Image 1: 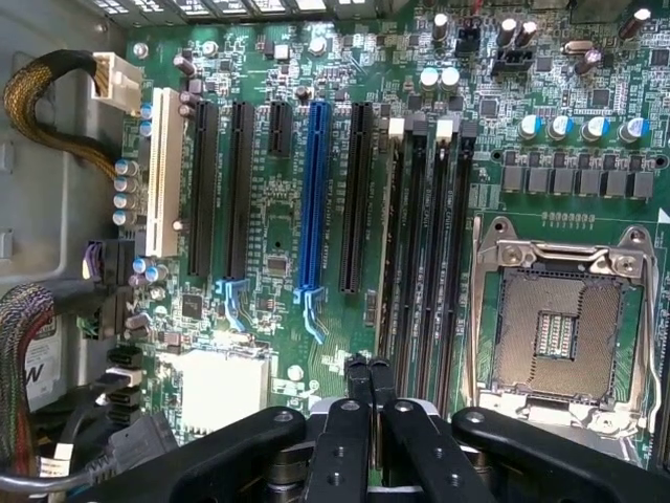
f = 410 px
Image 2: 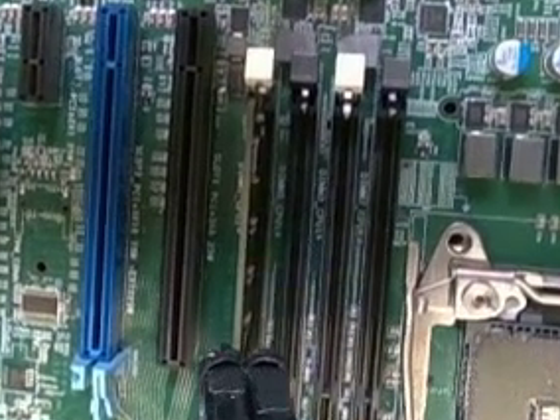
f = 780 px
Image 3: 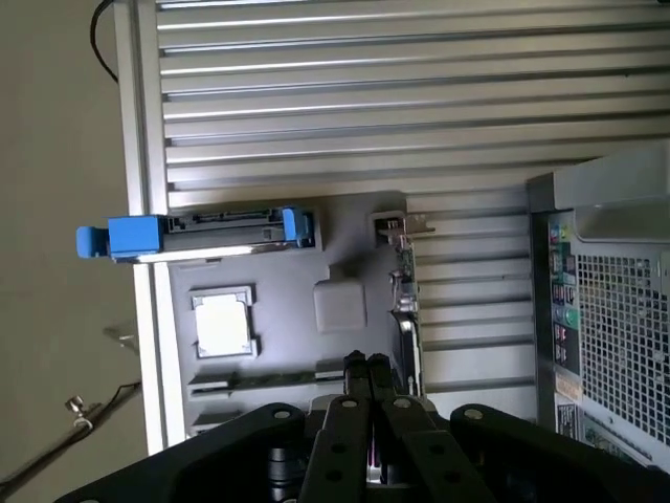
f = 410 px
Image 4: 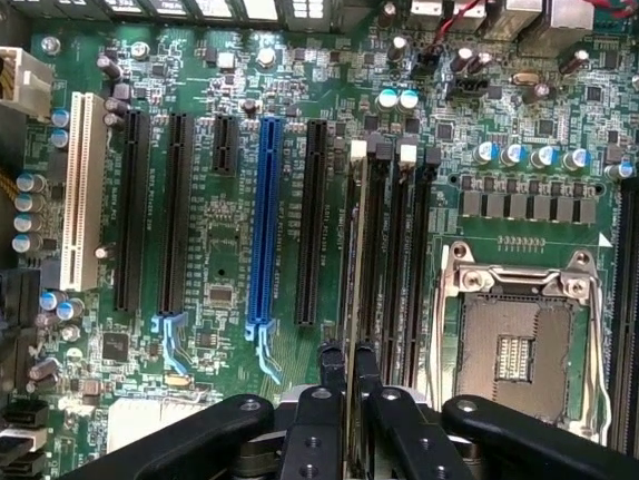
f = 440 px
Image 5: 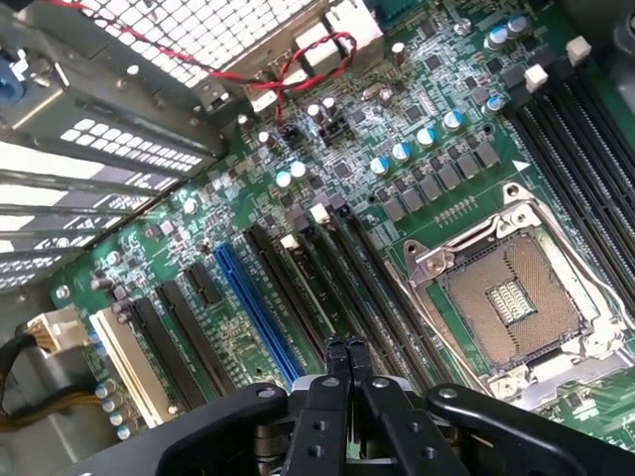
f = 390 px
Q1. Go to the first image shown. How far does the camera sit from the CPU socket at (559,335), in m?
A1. 0.184 m

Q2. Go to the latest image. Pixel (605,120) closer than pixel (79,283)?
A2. yes

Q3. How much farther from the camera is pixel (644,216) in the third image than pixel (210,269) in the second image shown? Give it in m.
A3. 0.045 m

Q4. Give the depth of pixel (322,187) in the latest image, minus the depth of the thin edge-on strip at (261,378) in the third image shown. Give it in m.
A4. -0.162 m

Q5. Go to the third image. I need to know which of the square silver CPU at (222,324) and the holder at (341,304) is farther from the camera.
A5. the square silver CPU

